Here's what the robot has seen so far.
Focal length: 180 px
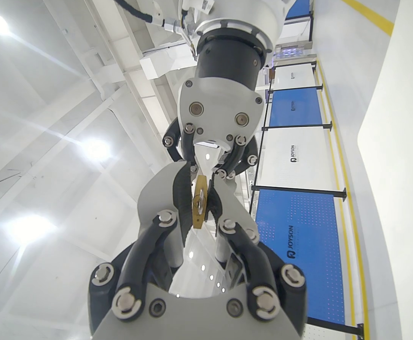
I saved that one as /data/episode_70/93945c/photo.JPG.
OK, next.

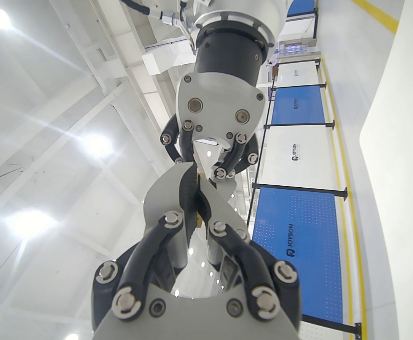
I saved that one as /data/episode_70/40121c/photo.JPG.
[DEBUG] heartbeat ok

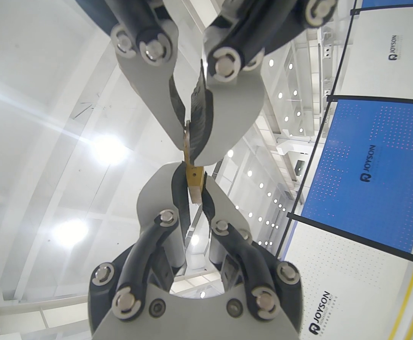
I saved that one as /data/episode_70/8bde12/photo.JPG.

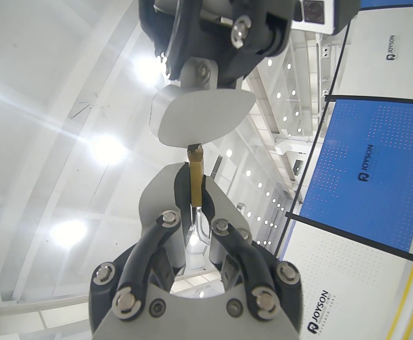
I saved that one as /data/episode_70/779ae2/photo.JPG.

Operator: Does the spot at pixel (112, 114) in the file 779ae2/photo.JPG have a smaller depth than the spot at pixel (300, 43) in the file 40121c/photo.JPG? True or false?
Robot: true
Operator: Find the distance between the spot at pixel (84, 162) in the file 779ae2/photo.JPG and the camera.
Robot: roughly 2.70 m
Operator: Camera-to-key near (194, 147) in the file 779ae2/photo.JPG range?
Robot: roughly 0.14 m
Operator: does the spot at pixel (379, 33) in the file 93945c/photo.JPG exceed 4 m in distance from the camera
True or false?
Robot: false
